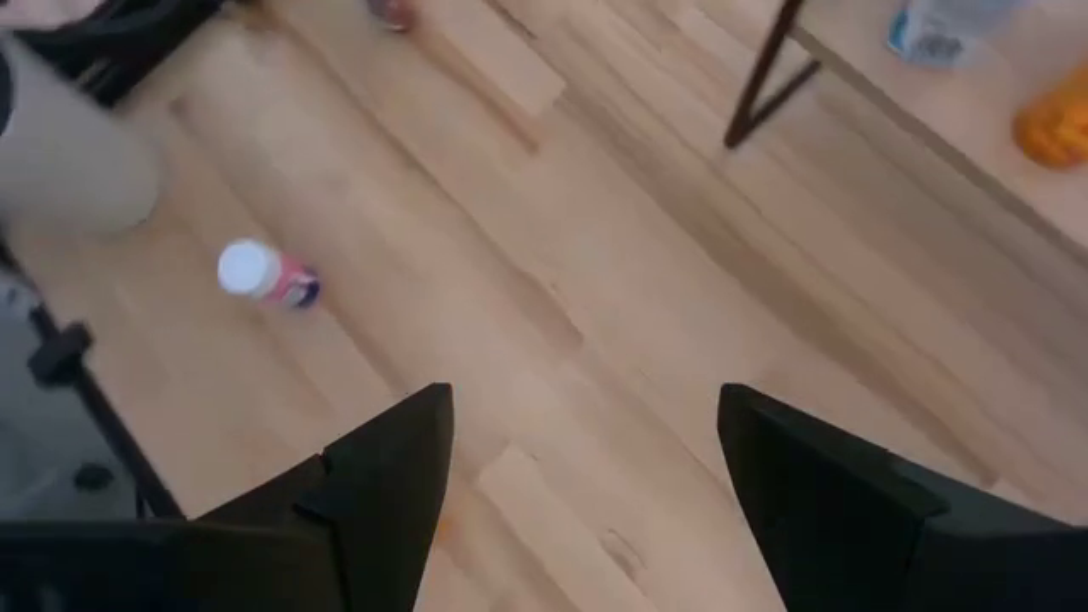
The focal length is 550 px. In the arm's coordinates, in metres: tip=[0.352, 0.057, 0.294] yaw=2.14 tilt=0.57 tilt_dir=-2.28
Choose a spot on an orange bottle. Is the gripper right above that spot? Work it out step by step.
Orange bottle: at (1051, 119)
Going straight down, the gripper lands at: (631, 411)
Gap right in the image ≈ 0.191 m
Gap up in the image ≈ 0.125 m
Image right, in the arm's axes = (cos(yaw), sin(yaw)) = (cos(2.14), sin(2.14)) = (-0.539, 0.842)
Image up, in the arm's axes = (-sin(yaw), cos(yaw)) = (-0.842, -0.539)
Move = gap right * image right + gap up * image up = 0.191 * (-0.539, 0.842) + 0.125 * (-0.842, -0.539) = (-0.208, 0.093) m
Target = tip + move = (0.352, 0.057) + (-0.208, 0.093) = (0.144, 0.150) m
Distance to move = sqrt((-0.208)^2 + 0.093^2) = 0.228 m
Lined up (within 0.02 m)? 0.228 >= 0.02, so no
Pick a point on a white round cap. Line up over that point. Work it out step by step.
White round cap: at (247, 260)
Going straight down, the gripper lands at: (631, 411)
Gap right in the image ≈ -0.259 m
Gap up in the image ≈ 0.103 m
Image right, in the arm's axes = (cos(yaw), sin(yaw)) = (cos(2.14), sin(2.14)) = (-0.539, 0.842)
Image up, in the arm's axes = (-sin(yaw), cos(yaw)) = (-0.842, -0.539)
Move = gap right * image right + gap up * image up = -0.259 * (-0.539, 0.842) + 0.103 * (-0.842, -0.539) = (0.053, -0.274) m
Target = tip + move = (0.352, 0.057) + (0.053, -0.274) = (0.405, -0.217) m
Distance to move = sqrt(0.053^2 + (-0.274)^2) = 0.279 m
Lined up to begin with (within 0.02 m)? 0.279 >= 0.02, so no
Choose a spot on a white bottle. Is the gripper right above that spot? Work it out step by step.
White bottle: at (927, 36)
Going straight down, the gripper lands at: (631, 411)
Gap right in the image ≈ 0.145 m
Gap up in the image ≈ 0.169 m
Image right, in the arm's axes = (cos(yaw), sin(yaw)) = (cos(2.14), sin(2.14)) = (-0.539, 0.842)
Image up, in the arm's axes = (-sin(yaw), cos(yaw)) = (-0.842, -0.539)
Move = gap right * image right + gap up * image up = 0.145 * (-0.539, 0.842) + 0.169 * (-0.842, -0.539) = (-0.220, 0.031) m
Target = tip + move = (0.352, 0.057) + (-0.220, 0.031) = (0.132, 0.088) m
Distance to move = sqrt((-0.220)^2 + 0.031^2) = 0.222 m
Lined up (within 0.02 m)? 0.222 >= 0.02, so no
